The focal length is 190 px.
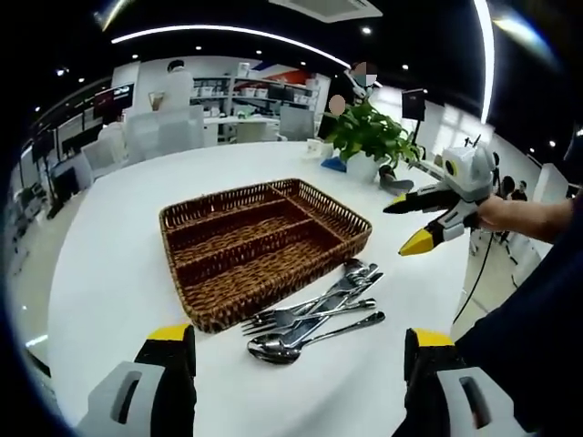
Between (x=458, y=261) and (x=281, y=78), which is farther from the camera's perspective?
(x=281, y=78)

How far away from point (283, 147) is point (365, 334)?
1.03m

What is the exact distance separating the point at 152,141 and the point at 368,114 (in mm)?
1066

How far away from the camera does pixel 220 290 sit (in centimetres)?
24.5

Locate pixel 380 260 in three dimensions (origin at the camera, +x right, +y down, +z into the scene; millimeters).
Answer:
(159, 52, 367)

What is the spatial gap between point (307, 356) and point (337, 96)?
1760 mm

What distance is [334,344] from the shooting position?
215 millimetres

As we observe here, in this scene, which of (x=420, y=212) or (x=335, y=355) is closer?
(x=335, y=355)

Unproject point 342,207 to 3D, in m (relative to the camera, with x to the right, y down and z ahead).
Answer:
(0.089, -0.063, 0.420)

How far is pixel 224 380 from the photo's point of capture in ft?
0.50

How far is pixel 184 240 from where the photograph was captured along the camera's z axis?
0.935ft

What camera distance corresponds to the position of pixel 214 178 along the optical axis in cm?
54.8

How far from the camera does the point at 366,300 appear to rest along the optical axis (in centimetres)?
27.3

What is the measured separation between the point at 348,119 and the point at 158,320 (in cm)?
80.4

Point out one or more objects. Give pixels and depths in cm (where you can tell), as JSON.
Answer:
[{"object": "wicker tray", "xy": [264, 246], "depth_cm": 30.4}, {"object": "white counter", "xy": [109, 273]}, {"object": "potted plant", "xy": [369, 137], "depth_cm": 60.4}]

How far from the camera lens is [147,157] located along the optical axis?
712 millimetres

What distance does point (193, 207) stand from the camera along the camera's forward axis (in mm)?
342

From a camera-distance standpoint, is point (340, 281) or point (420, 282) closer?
point (340, 281)
